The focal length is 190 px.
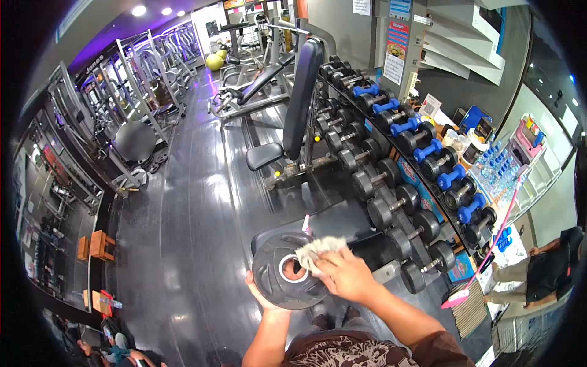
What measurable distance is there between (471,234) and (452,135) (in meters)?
0.715

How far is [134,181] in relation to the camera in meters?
2.132

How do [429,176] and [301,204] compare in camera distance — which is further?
[301,204]

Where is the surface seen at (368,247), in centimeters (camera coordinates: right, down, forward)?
(60.7, 57.5, 159.2)

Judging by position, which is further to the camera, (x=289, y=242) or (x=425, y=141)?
(x=425, y=141)

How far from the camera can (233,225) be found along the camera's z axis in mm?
1755

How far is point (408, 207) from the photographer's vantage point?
101.8 centimetres

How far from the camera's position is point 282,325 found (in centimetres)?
34.3

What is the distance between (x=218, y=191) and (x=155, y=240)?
1058mm

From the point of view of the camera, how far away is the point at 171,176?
2.418 m

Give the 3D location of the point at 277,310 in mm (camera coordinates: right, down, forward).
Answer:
(-55, 280, 350)

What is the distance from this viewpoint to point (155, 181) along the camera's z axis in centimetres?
231.2

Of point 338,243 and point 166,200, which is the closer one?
point 338,243

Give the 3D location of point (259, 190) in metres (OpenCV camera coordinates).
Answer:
(-0.454, 0.060, 2.005)

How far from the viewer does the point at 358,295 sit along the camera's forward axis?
1.042ft

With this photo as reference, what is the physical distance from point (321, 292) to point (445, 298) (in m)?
1.731

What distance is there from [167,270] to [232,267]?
0.857 m

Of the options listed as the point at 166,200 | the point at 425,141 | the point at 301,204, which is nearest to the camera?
the point at 425,141

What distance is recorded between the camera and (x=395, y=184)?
111.5cm

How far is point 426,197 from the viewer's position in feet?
5.302

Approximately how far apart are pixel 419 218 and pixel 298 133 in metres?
1.031

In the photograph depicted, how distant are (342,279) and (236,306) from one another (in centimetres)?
143.6

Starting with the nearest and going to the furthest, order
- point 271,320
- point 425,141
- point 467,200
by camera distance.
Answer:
1. point 271,320
2. point 467,200
3. point 425,141
